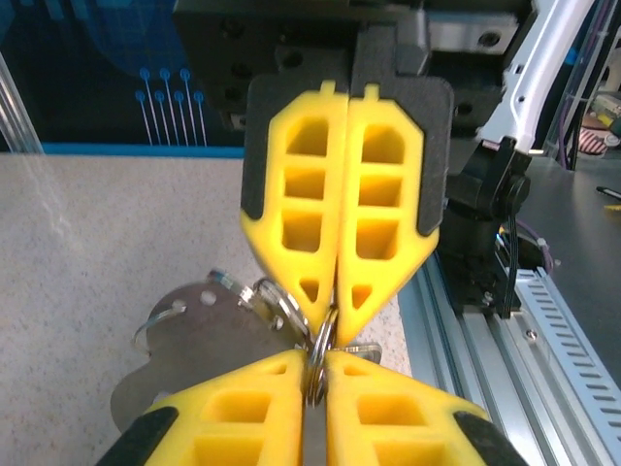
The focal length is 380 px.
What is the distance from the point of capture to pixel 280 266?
0.311ft

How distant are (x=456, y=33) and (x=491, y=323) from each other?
1.094 feet

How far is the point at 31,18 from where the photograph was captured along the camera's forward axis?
629 mm

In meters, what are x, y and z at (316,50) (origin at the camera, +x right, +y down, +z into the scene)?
(0.002, -0.050, 0.103)

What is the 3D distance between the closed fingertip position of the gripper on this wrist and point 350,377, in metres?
0.020

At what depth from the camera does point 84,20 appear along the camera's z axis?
0.627m

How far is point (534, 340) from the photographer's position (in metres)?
0.356

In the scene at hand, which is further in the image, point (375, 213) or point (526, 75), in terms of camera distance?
point (526, 75)

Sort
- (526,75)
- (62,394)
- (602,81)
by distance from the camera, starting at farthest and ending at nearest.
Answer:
(602,81) > (526,75) > (62,394)

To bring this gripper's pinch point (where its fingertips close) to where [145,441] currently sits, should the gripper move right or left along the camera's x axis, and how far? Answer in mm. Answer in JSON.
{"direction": "left", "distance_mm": 26}

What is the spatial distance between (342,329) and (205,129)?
2.296 feet

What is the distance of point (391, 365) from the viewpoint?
0.335 meters

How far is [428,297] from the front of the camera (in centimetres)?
40.7

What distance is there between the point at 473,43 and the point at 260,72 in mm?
65

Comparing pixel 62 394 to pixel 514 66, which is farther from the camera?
pixel 514 66

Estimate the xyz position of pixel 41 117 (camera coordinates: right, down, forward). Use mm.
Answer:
(-529, -225, 733)

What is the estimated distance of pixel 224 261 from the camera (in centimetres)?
45.2

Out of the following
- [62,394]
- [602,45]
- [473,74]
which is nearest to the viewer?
[473,74]

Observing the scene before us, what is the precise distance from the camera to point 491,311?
0.383m

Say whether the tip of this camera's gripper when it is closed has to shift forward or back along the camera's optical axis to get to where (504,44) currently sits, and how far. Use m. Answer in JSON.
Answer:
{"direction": "forward", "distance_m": 0.019}

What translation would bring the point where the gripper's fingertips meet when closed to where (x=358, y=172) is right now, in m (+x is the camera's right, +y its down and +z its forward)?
(0.011, -0.049, 0.000)

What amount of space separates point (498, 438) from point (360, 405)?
2.2cm

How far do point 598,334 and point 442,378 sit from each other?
171 millimetres

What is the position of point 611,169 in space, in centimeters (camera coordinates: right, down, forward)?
(52.4, -10.9, 64.9)

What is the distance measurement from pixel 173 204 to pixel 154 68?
281 mm

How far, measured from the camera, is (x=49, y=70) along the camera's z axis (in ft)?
2.222

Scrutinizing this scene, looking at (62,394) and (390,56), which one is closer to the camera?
(390,56)
